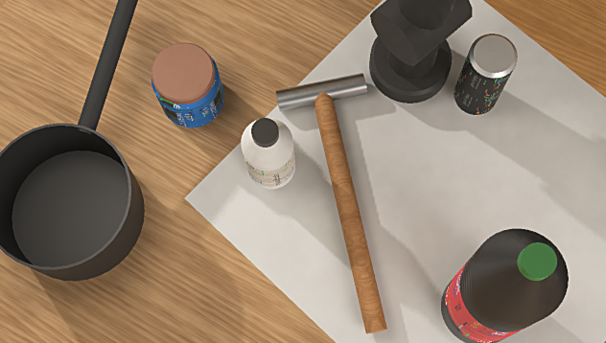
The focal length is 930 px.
Please report the distance between the lens and the can seen at (484, 74).
(A) 25 inches
(B) 40 inches
(C) 10 inches
(D) 16 inches
=> B
What's the camera depth reading for the pot seen at (68, 185)?
(A) 64 inches
(B) 45 inches
=> B
What's the as-the-crow-flies distance from the bottle seen at (504, 287) to the spot at (493, 15)?
(A) 12 inches
(B) 19 inches
(C) 30 inches
(D) 47 inches
=> B
Taking depth into account, what's the distance between the can seen at (484, 74) and the pot seen at (68, 185)?
(A) 20 inches
(B) 197 inches
(C) 43 inches
(D) 92 inches
=> A
does the bottle seen at (504, 287) exceed 26 inches in distance from the camera
(A) Yes
(B) No
=> A
Which is nearer in depth, the spot at (495, 333) or the spot at (493, 15)?
(A) the spot at (493, 15)
(B) the spot at (495, 333)
=> B
Which object, the spot at (96, 108) or the spot at (565, 53), has more distance to the camera?
(A) the spot at (565, 53)
(B) the spot at (96, 108)
=> A
Range to the spot at (392, 82)?
(A) 95 inches
(B) 44 inches
=> B
